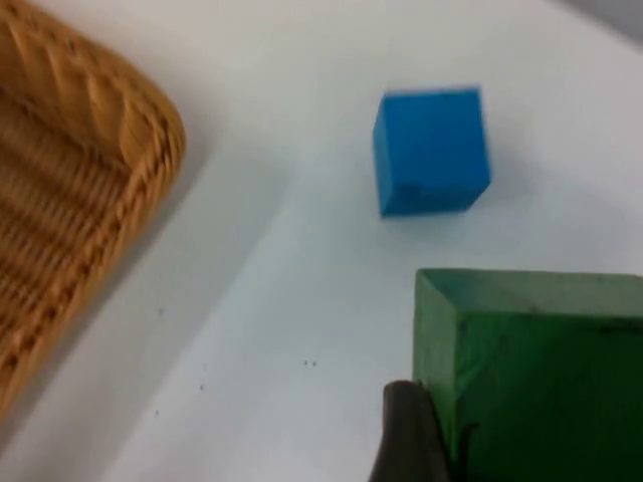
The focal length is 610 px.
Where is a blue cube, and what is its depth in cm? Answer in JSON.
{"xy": [432, 151], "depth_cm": 30.1}
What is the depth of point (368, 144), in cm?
35.3
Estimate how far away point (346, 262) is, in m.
0.338
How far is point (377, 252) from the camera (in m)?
0.340
